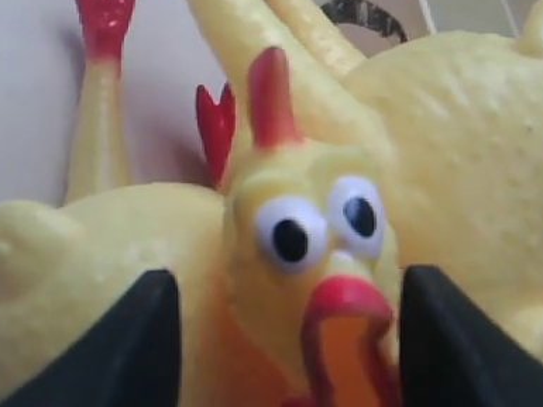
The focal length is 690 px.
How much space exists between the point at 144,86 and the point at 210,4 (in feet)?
0.356

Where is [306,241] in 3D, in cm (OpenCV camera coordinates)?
(0.5, 0.6, 10.5)

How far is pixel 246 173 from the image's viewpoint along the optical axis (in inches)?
4.65

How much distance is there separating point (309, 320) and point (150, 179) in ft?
0.507

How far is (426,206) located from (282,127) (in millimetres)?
42

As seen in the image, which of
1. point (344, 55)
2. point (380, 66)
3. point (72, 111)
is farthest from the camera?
point (72, 111)

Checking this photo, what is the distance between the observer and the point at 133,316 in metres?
0.099

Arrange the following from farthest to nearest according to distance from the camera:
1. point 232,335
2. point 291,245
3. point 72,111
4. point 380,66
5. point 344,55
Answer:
point 72,111 → point 344,55 → point 380,66 → point 232,335 → point 291,245

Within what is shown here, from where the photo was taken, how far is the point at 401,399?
0.375ft

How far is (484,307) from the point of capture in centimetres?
14.8

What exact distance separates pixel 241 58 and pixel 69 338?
69mm

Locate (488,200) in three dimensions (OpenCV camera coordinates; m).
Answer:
(0.046, -0.001, 0.147)

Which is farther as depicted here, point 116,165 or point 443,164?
point 116,165

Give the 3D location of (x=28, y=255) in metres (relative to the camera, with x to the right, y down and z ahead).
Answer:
(-0.048, 0.010, 0.143)

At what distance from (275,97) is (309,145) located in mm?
10

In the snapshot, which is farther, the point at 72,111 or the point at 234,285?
the point at 72,111

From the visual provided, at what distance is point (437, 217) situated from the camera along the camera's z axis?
14.6 cm

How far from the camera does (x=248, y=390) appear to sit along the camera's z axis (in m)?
0.140

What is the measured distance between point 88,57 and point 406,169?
13.1cm

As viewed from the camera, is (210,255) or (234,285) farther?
(210,255)

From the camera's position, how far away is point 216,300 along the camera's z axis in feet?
0.467

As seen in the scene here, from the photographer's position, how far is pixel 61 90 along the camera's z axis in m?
0.240

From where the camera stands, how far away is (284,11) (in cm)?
20.4
